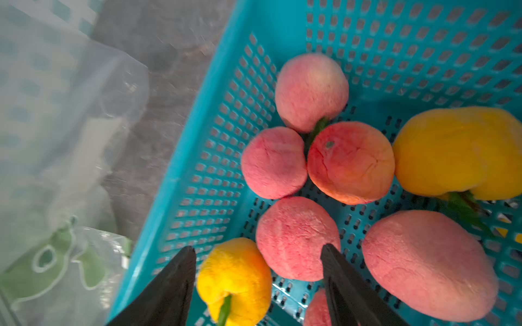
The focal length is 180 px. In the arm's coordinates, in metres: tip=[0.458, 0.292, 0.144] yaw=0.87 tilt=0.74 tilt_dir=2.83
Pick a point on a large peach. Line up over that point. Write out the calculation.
Large peach: at (272, 159)
Where the gripper would land: (281, 239)
Offset right in the picture ≈ -0.006 m
Offset up in the picture ≈ 0.063 m
Picture right, in the arm's axes = (cos(yaw), sin(yaw)) = (cos(0.87), sin(0.87)) = (0.645, 0.764)
Picture up, in the arm's axes = (-sin(yaw), cos(yaw)) = (-0.764, 0.645)
Move = offset right × picture right + offset up × picture up = -0.006 × (0.645, 0.764) + 0.063 × (-0.764, 0.645) = (-0.052, 0.036) m
Target = tip + move = (0.458, 0.292) + (-0.052, 0.036) = (0.406, 0.328) m
Length of the move = √((-0.052)² + 0.036²) = 0.063 m
Lined up already (within 0.02 m)? 0.063 ≥ 0.02, so no
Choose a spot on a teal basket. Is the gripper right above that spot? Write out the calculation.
Teal basket: at (428, 55)
Where the gripper would land: (281, 239)
Offset right in the picture ≈ 0.118 m
Offset up in the picture ≈ 0.135 m
Picture right, in the arm's axes = (cos(yaw), sin(yaw)) = (cos(0.87), sin(0.87)) = (0.645, 0.764)
Picture up, in the arm's axes = (-sin(yaw), cos(yaw)) = (-0.764, 0.645)
Move = offset right × picture right + offset up × picture up = 0.118 × (0.645, 0.764) + 0.135 × (-0.764, 0.645) = (-0.027, 0.177) m
Target = tip + move = (0.458, 0.292) + (-0.027, 0.177) = (0.431, 0.469) m
Length of the move = √((-0.027)² + 0.177²) = 0.179 m
Lined up (within 0.02 m)? 0.179 ≥ 0.02, so no
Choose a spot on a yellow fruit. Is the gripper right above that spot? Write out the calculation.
Yellow fruit: at (457, 148)
Where the gripper would land: (281, 239)
Offset right in the picture ≈ 0.120 m
Offset up in the picture ≈ 0.062 m
Picture right, in the arm's axes = (cos(yaw), sin(yaw)) = (cos(0.87), sin(0.87)) = (0.645, 0.764)
Picture up, in the arm's axes = (-sin(yaw), cos(yaw)) = (-0.764, 0.645)
Move = offset right × picture right + offset up × picture up = 0.120 × (0.645, 0.764) + 0.062 × (-0.764, 0.645) = (0.030, 0.132) m
Target = tip + move = (0.458, 0.292) + (0.030, 0.132) = (0.488, 0.424) m
Length of the move = √(0.030² + 0.132²) = 0.135 m
Lined up (within 0.02 m)? 0.135 ≥ 0.02, so no
